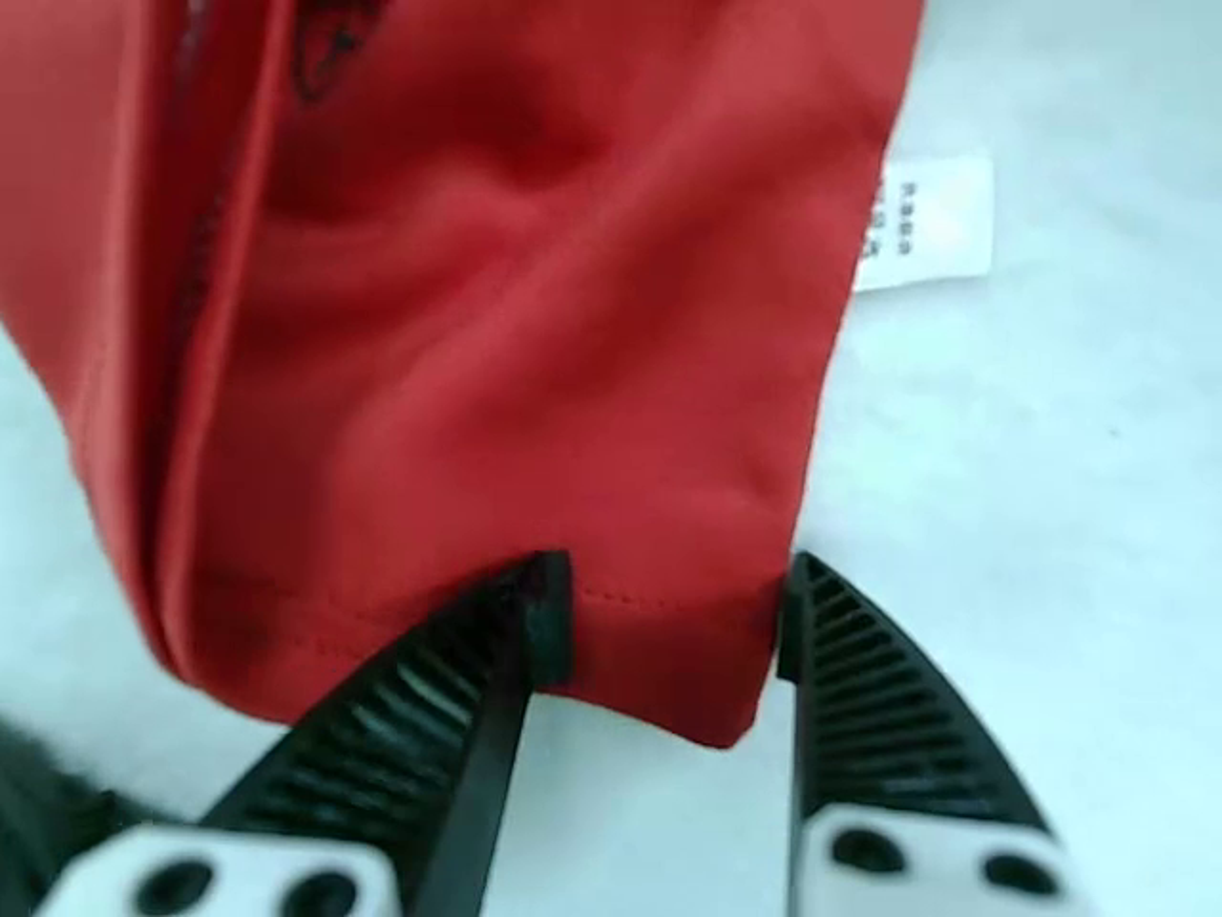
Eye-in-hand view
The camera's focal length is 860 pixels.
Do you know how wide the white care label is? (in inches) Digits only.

0.6

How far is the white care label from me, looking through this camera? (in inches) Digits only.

4.1

